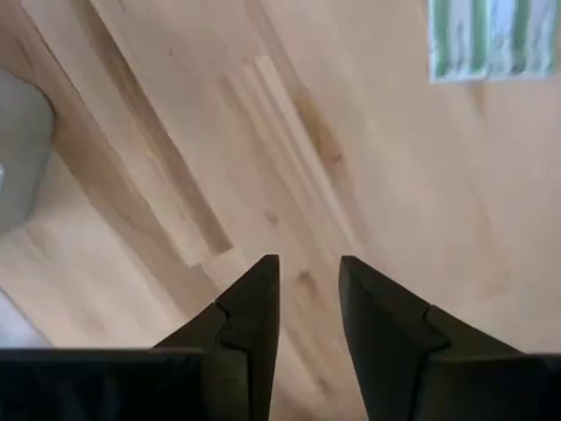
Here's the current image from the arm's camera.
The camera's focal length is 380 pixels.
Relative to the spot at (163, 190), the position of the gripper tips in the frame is lower.
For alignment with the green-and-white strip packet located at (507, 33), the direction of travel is right.
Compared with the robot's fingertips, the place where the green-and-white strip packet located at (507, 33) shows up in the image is higher.
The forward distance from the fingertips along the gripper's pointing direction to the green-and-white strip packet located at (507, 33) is 14.4 centimeters.
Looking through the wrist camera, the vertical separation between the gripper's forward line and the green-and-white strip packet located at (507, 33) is 8.0 centimeters up.
